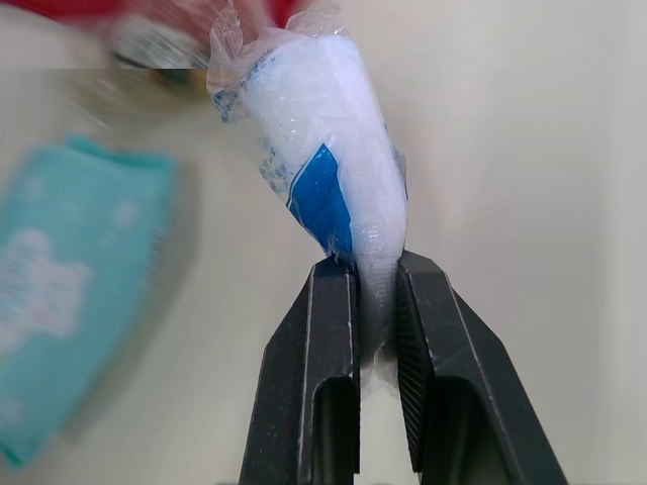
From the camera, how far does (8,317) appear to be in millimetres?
118

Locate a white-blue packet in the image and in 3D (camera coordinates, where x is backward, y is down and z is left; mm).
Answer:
(324, 130), at (-89, -25, 0)

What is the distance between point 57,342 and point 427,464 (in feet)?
0.371

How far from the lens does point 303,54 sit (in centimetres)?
9.6

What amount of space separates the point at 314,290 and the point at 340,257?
0.013 meters

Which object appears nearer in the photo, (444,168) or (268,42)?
(268,42)

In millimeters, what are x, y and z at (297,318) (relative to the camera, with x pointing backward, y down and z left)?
(-68, 13, 5)

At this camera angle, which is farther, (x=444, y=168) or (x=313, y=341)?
(x=444, y=168)

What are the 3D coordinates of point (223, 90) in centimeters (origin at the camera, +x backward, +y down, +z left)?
(-10.5, -4.1, 2.7)

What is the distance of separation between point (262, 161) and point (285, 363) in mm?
55

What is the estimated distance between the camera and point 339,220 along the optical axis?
83 mm

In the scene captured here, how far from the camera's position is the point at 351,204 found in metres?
0.083

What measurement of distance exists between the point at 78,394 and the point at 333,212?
4.19 inches

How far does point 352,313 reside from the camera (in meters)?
0.067

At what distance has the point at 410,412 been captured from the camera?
69mm

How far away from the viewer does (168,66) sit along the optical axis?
0.153m

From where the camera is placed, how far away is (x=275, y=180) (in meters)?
0.096

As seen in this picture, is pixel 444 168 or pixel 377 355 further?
pixel 444 168
